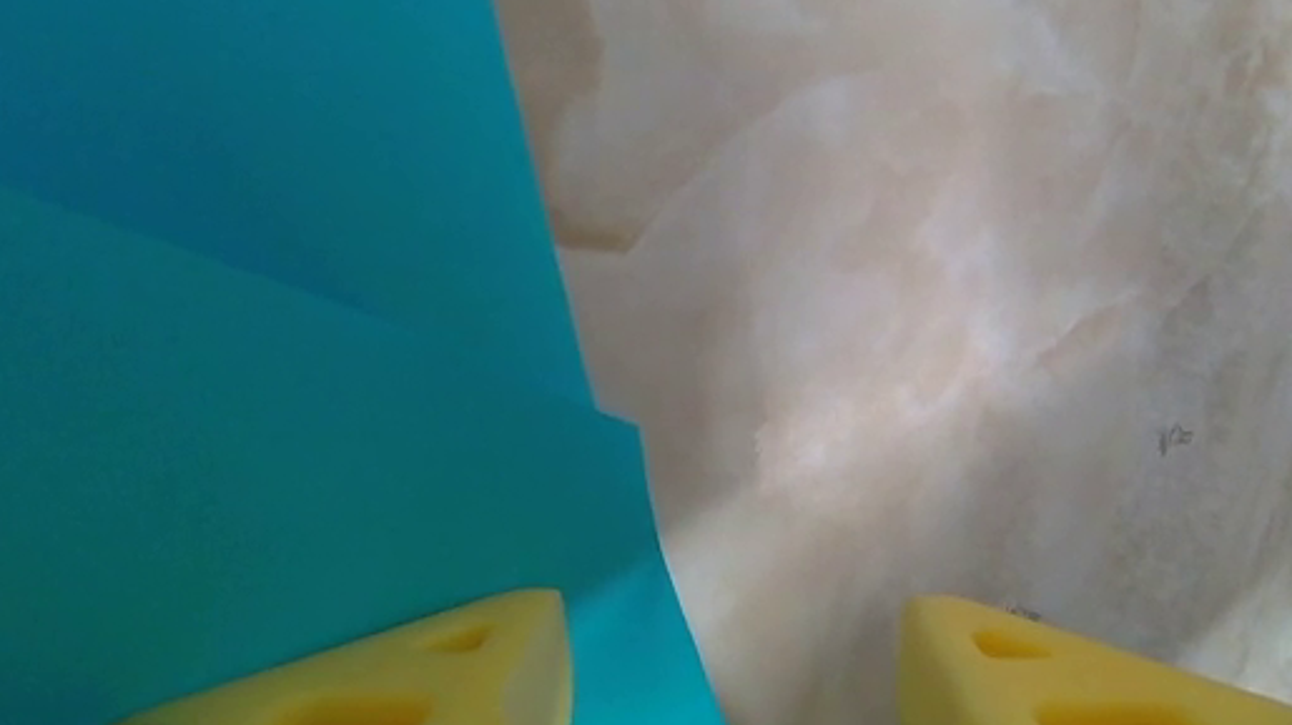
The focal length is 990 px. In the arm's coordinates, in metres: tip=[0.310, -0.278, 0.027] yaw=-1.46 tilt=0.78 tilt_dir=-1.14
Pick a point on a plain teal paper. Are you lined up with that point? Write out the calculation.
Plain teal paper: pixel (219, 38)
Spot straight below the gripper: (663, 597)
Offset right in the image ≈ -0.037 m
Offset up in the image ≈ 0.055 m
Image right, in the arm's axes = (cos(yaw), sin(yaw)) = (cos(-1.46), sin(-1.46)) = (0.111, -0.994)
Image up, in the arm's axes = (-sin(yaw), cos(yaw)) = (0.994, 0.111)
Move = offset right · image right + offset up · image up = -0.037 · (0.111, -0.994) + 0.055 · (0.994, 0.111) = (0.051, 0.043) m
Goal = tip + move = (0.310, -0.278) + (0.051, 0.043) = (0.361, -0.235) m
Length of the move = √(0.051² + 0.043²) = 0.067 m
Lined up (within 0.02 m)? 0.067 ≥ 0.02, so no
